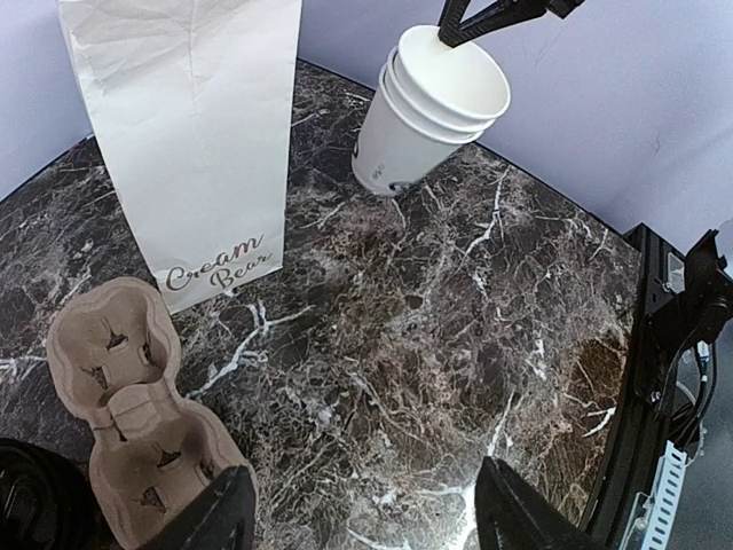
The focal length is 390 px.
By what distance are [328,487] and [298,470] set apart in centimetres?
2.5

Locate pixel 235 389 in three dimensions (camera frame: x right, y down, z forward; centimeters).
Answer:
(-9.5, 8.8, 28.9)

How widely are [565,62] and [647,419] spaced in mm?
461

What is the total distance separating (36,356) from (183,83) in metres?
0.278

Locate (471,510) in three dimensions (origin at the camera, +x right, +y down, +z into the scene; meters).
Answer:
(0.090, 0.183, 0.262)

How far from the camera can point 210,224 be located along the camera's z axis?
10.06 inches

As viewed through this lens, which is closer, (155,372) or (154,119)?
(154,119)

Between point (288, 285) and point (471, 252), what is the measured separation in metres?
0.195

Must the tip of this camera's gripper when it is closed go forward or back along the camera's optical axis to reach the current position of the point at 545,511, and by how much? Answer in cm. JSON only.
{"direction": "back", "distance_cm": 2.9}

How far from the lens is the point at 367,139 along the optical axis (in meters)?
0.294

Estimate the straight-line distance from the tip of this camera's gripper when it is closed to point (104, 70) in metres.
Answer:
0.190

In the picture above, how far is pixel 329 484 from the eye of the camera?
26.1 centimetres

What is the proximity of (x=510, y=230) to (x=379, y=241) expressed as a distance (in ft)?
0.535

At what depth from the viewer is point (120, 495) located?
0.642 ft

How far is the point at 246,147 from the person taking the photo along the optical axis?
0.223 meters

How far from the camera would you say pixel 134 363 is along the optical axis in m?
0.281

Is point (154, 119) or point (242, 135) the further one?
point (242, 135)

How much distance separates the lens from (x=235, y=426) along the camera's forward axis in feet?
0.896

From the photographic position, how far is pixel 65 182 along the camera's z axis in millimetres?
373

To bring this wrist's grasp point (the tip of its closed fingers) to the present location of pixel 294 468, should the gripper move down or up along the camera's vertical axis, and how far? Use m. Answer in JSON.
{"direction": "down", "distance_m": 0.086}

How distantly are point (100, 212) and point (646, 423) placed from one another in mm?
629

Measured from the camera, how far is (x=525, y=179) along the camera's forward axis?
501mm

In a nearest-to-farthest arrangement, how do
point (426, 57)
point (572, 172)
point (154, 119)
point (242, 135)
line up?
point (154, 119) → point (242, 135) → point (426, 57) → point (572, 172)

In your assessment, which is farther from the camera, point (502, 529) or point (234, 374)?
point (234, 374)

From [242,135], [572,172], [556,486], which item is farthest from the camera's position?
[572,172]

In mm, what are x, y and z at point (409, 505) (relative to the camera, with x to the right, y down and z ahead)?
(39, 172, 259)

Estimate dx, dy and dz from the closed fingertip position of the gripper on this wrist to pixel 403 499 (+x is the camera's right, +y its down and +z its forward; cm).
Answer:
(3.3, 11.3, 16.9)
